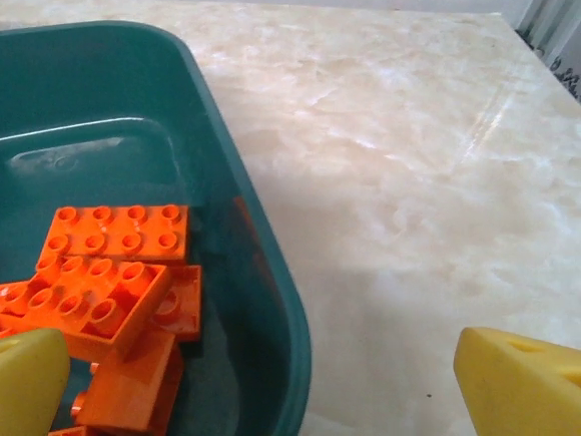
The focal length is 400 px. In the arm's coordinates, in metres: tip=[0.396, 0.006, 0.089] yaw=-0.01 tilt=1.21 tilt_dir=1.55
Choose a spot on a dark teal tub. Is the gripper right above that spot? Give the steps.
Dark teal tub: at (85, 114)
Going straight down, the gripper lands at: (257, 423)
Offset right in the picture ≈ -0.110 m
Offset up in the picture ≈ 0.174 m
Picture right, in the arm's axes = (cos(yaw), sin(yaw)) = (cos(-0.01), sin(-0.01)) = (1.000, -0.010)
Picture up, in the arm's axes = (-sin(yaw), cos(yaw)) = (0.010, 1.000)
Move = offset right × picture right + offset up × picture up = -0.110 × (1.000, -0.010) + 0.174 × (0.010, 1.000) = (-0.108, 0.175) m
New position = tip + move = (0.396, 0.006) + (-0.108, 0.175) = (0.288, 0.181) m
Length of the move = √((-0.108)² + 0.175²) = 0.206 m
Lined up (within 0.02 m)? 0.206 ≥ 0.02, so no
